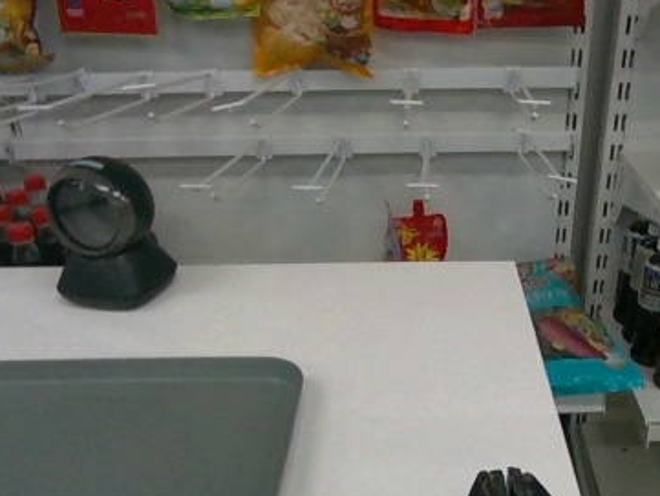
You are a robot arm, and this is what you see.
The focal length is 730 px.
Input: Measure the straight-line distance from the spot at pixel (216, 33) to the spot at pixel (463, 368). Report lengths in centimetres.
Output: 73.6 cm.
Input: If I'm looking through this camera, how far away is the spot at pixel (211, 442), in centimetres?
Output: 51.9 cm.
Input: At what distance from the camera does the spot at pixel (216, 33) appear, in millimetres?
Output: 1140 mm.
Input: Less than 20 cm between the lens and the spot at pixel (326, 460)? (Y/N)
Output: N.
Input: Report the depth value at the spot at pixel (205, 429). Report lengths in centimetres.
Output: 53.3 cm.
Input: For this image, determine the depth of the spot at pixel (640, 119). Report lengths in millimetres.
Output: 1126 mm.
